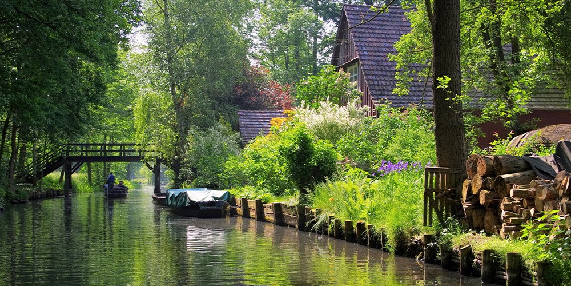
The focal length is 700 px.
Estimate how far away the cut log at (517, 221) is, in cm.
1081.2
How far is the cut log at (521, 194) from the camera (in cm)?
1064.8
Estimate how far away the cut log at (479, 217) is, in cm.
1204.7
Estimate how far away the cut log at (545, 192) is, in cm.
1003.9
